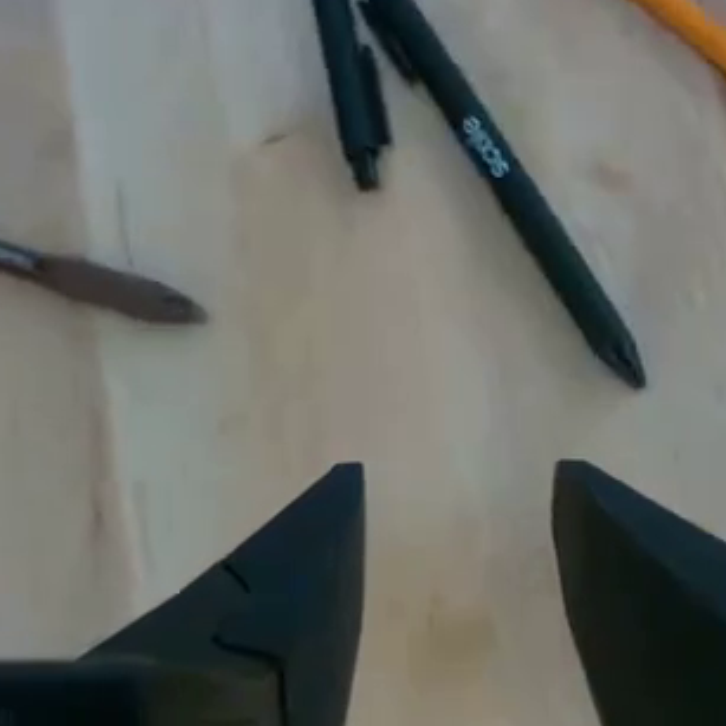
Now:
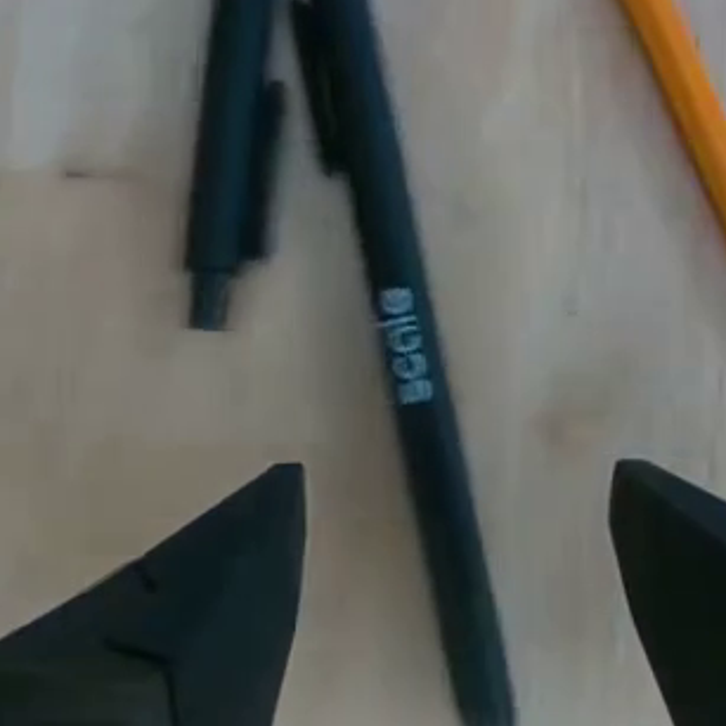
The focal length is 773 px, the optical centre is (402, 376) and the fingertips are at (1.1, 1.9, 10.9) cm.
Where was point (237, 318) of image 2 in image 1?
[385, 180]
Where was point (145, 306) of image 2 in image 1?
[332, 194]
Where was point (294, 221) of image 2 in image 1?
[400, 116]
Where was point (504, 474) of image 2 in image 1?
[575, 205]
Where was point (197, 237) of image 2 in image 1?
[349, 140]
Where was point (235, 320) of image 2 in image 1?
[384, 182]
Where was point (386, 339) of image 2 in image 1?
[472, 147]
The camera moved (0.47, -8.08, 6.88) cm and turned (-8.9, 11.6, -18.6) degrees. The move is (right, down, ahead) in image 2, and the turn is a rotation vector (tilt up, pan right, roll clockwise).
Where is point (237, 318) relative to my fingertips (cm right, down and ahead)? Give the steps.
In image 1: (385, 180)
Lens distortion: small
Corrected for the turn = (385, 180) rotated by (8.9, -11.6, 18.6) degrees = (312, 22)
Disparity in y = 22 - 318 = -296 px
Pixels from centre = 22 - 376 = -354 px
Depth = (focal length * move down - pixels from centre * move ahead) / disparity = (773 * (-8.08) - (-354) * 6.88) / (-296) = (-6245.84 - (-2435.52)) / (-296) = -3810.32 / (-296) = 12.9 cm
Right of the camera = (x - centre x) * depth / focal length = (237 - 402) * 12.9 / 773 = -2.8 cm
Down from the camera = (y - centre y) * depth / focal length = (318 - 376) * 12.9 / 773 = -1.0 cm
Offset = (right, down, depth) - fingertips = (-2.8, -1.0, 12.9) - (1.1, 1.9, 10.9) = (-3.9, -2.9, 2.0) cm
Between the fingers? no
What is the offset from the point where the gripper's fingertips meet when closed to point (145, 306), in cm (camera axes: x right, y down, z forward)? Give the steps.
In image 1: (332, 194)
Lens distortion: small
Corrected for the turn = (332, 194) rotated by (8.9, -11.6, 18.6) degrees = (252, 14)
Disparity in y = 14 - 306 = -292 px
Pixels from centre = 14 - 376 = -362 px
Depth = (focal length * move down - pixels from centre * move ahead) / disparity = (773 * (-8.08) - (-362) * 6.88) / (-292) = (-6245.84 - (-2490.56)) / (-292) = -3755.28 / (-292) = 12.9 cm
Right of the camera = (x - centre x) * depth / focal length = (145 - 402) * 12.9 / 773 = -4.3 cm
Down from the camera = (y - centre y) * depth / focal length = (306 - 376) * 12.9 / 773 = -1.2 cm
Offset = (right, down, depth) - fingertips = (-4.3, -1.2, 12.9) - (1.1, 1.9, 10.9) = (-5.4, -3.1, 2.0) cm
Between the fingers? no
